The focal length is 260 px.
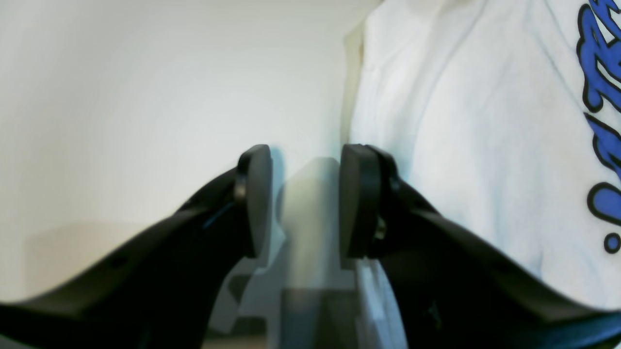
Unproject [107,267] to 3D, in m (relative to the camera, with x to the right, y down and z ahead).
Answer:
(-0.046, 0.020, 0.057)

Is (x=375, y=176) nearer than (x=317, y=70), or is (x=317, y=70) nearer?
(x=375, y=176)

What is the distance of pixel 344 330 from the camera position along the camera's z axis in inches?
5.17

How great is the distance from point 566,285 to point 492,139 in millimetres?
85

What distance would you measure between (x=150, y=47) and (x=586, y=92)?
0.257 metres

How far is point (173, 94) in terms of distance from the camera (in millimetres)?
145

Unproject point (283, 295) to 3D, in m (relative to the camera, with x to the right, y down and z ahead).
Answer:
(-0.016, 0.060, 0.132)

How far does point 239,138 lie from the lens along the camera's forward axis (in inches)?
5.61

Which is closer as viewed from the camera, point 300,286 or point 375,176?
point 375,176

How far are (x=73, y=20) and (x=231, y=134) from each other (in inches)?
4.49

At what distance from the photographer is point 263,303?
13.1cm

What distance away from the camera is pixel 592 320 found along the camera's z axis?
0.141 ft

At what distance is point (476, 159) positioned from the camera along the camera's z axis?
14.4cm

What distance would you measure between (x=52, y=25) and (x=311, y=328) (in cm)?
21.9

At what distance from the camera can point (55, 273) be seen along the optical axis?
12.5 cm

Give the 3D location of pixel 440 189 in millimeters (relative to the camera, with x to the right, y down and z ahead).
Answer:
(67, 6, 142)

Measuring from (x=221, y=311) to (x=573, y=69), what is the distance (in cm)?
24.2

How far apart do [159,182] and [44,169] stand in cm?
5.9

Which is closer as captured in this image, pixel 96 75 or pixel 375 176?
pixel 375 176

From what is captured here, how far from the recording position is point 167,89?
0.475 ft

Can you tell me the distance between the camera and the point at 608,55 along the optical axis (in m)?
0.160
